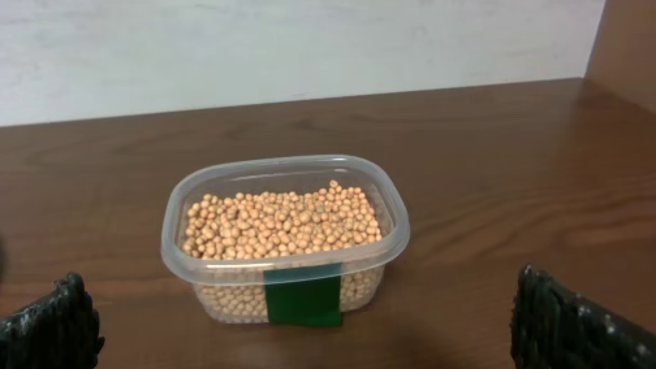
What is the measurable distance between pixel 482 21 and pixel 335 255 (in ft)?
1.637

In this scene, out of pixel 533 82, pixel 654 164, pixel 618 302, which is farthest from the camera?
pixel 533 82

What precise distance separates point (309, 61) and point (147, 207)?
0.304 metres

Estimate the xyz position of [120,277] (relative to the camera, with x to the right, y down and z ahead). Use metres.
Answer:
(-0.169, 0.076, 0.332)

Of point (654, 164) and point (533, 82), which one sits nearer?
point (654, 164)

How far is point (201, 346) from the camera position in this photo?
28.0 cm

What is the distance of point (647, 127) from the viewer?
1.738ft

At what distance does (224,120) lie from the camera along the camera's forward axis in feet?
1.888

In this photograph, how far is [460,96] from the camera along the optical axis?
0.624 m

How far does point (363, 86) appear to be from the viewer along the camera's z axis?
24.58 inches

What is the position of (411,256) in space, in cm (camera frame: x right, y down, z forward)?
(6.7, 5.8, 35.0)

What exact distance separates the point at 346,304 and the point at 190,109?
41.2 cm

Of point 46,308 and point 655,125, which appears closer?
point 46,308

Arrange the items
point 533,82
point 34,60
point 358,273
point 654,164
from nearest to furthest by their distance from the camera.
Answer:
1. point 358,273
2. point 654,164
3. point 34,60
4. point 533,82

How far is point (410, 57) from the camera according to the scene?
2.013ft

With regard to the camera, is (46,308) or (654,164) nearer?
(46,308)

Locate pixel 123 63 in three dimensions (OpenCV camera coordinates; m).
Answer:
(-0.273, -0.162, 0.535)

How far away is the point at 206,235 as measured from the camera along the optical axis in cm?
28.8

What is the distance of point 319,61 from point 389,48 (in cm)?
10.2

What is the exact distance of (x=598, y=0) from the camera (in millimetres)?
626

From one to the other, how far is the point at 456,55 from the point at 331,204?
0.415 metres

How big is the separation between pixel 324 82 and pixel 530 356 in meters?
0.552

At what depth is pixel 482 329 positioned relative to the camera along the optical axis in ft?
0.957
